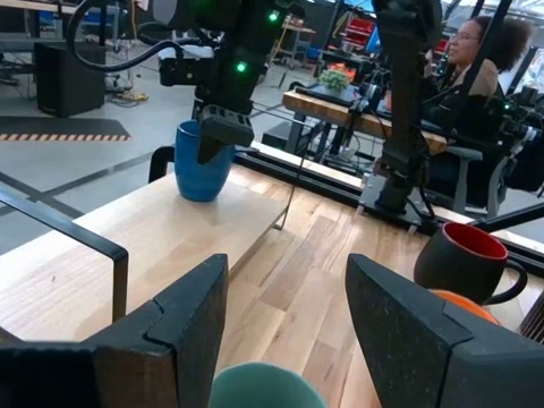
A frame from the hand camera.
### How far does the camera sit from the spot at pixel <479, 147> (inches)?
I'd estimate 60.7 in.

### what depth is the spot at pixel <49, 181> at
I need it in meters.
The camera is 2.220 m from the spot at pixel <49, 181>.

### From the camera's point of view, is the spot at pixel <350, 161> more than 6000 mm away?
No.

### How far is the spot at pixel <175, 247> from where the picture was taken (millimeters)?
I'd say 433 mm.

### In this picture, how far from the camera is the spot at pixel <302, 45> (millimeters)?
Somewhere near 4403 mm.

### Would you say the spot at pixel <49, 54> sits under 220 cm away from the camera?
No.

